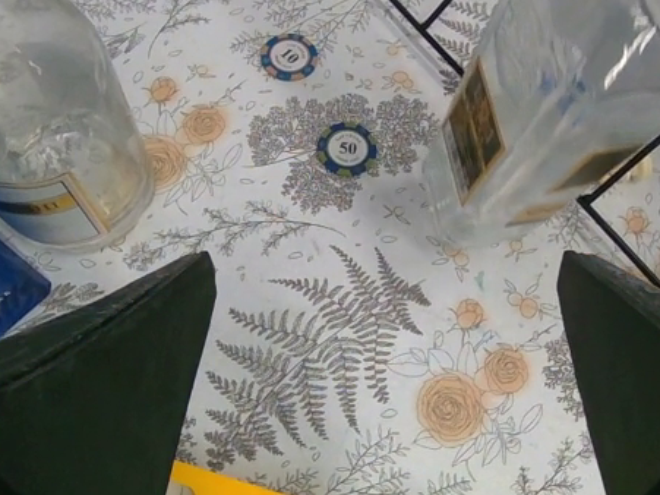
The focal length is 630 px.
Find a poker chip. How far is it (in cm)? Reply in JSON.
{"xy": [346, 145], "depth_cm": 42.3}
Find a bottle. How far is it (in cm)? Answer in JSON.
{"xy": [0, 85], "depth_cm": 24.3}
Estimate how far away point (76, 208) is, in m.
0.319
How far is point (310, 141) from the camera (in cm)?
42.5
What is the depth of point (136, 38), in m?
0.440
